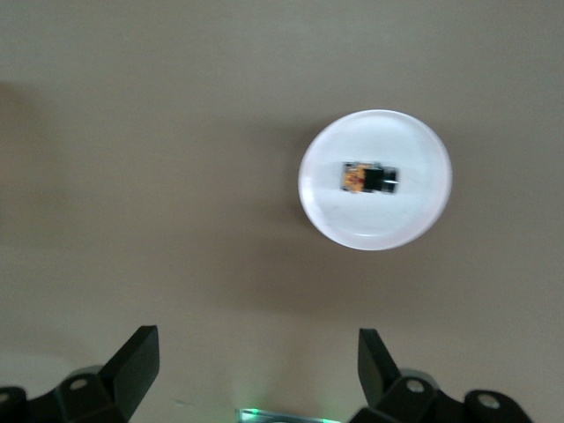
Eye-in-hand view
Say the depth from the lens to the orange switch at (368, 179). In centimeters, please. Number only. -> 41.9
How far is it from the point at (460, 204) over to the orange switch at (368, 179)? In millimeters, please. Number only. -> 133
